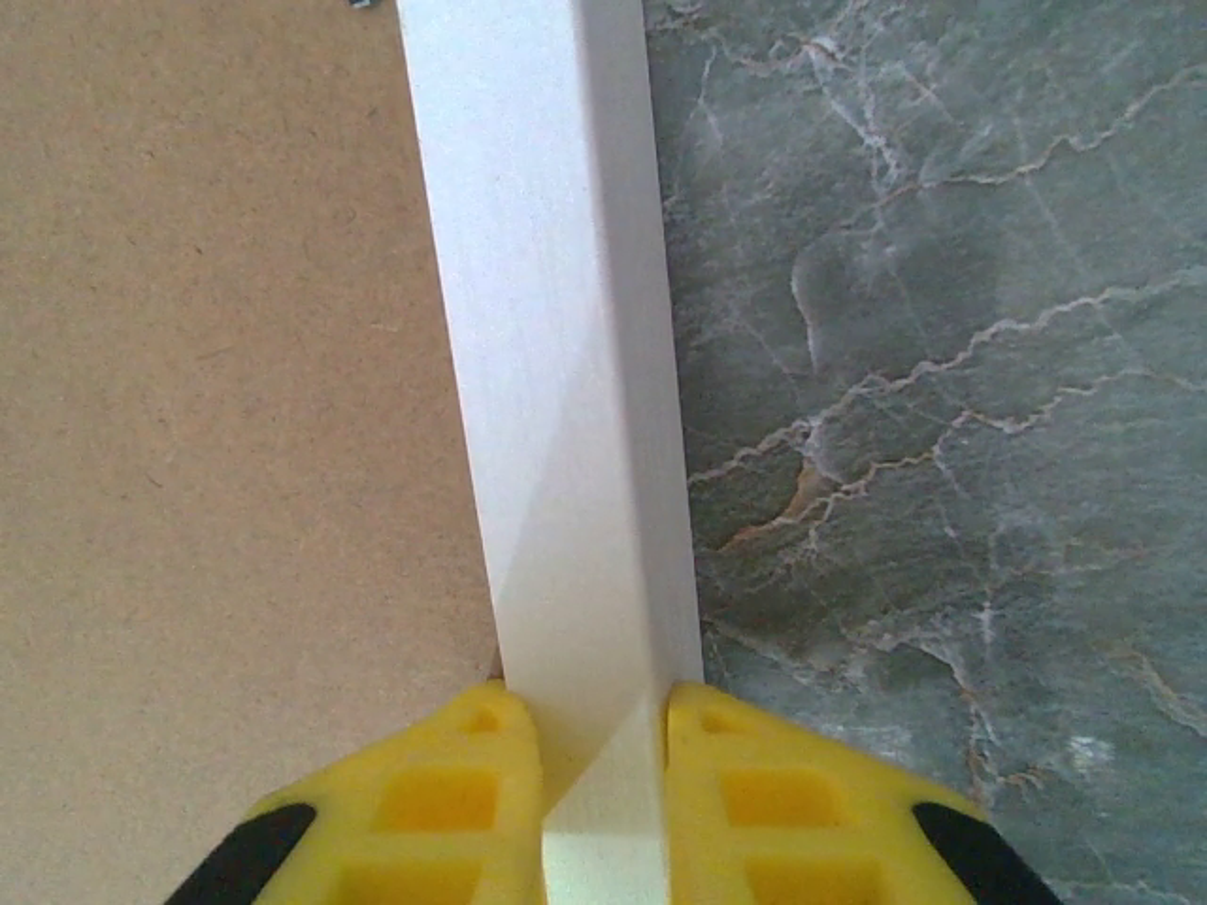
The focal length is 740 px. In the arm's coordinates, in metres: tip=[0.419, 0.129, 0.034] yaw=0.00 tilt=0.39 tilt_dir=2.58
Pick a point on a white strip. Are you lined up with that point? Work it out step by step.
White strip: pixel (530, 89)
Going straight down, the gripper lands at: (614, 723)
Gap right in the image ≈ -0.007 m
Gap up in the image ≈ 0.074 m
Image right, in the arm's axes = (cos(yaw), sin(yaw)) = (cos(0.00), sin(0.00)) = (1.000, 0.000)
Image up, in the arm's axes = (-sin(yaw), cos(yaw)) = (0.000, 1.000)
Move = gap right × image right + gap up × image up = -0.007 × (1.000, 0.000) + 0.074 × (0.000, 1.000) = (-0.007, 0.074) m
Goal = tip + move = (0.419, 0.129) + (-0.007, 0.074) = (0.412, 0.203) m
Length of the move = √((-0.007)² + 0.074²) = 0.074 m
Lined up (within 0.02 m)? 0.074 ≥ 0.02, so no
